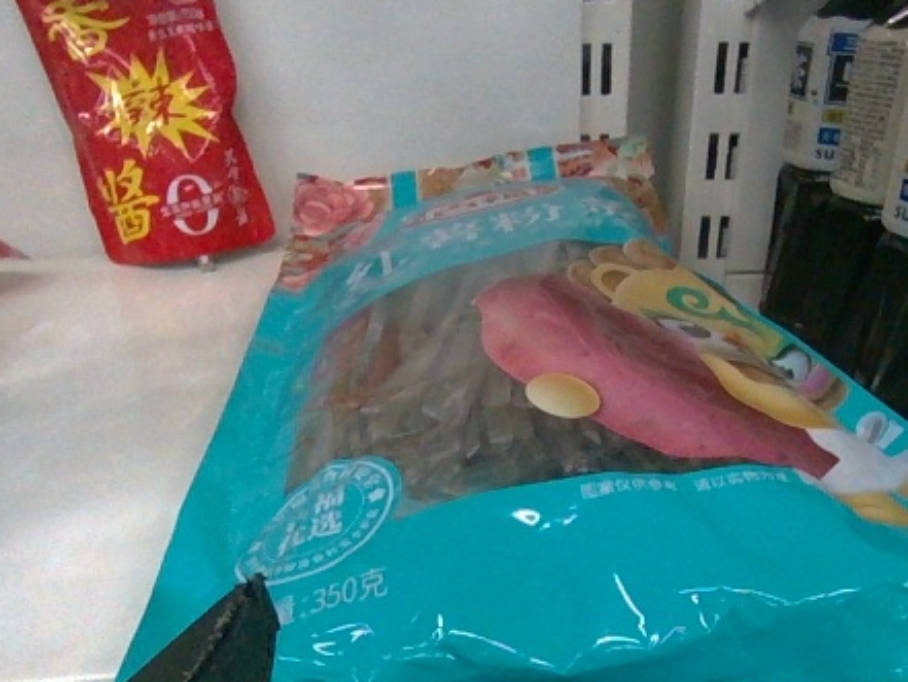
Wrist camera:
**Question:** How far is the red pouch displaced vertically from the end effector's aim, in the end effector frame? A rough figure will do.
**Answer:** 39 millimeters up

**Question:** Along the line the hand is pointing, how far ahead of the fingertips does the red pouch lie? A rough figure will do.
**Answer:** About 385 millimeters

**Question:** Is the target, the red pouch, left or right of where the fingers are?
**Answer:** Left

**Question:** how far in front of the tool tip is the teal noodle packet seen at 538,487, along the approach
A rough figure will do.
**Answer:** About 91 millimeters

**Question:** Gripper pointing at the teal noodle packet seen at 538,487 with under 30 millimeters of offset from its axis? Write 1 for yes and 0 for no.
**Answer:** 0

